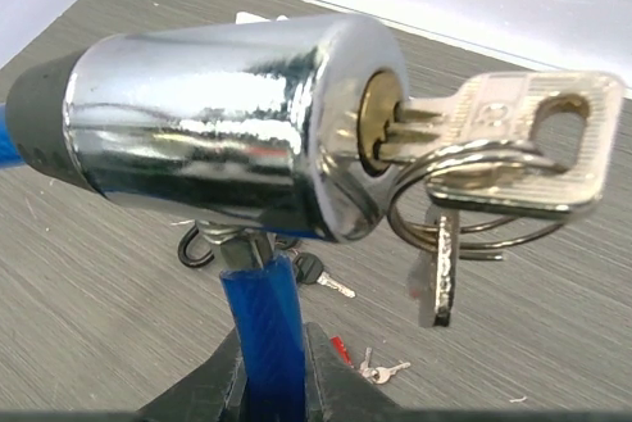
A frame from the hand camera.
The physical width of the shiny silver barrel at (224, 123) comes out to 28 mm.
Of the key at (310, 272) and the shiny silver barrel at (224, 123), the one nearer the lens is the shiny silver barrel.
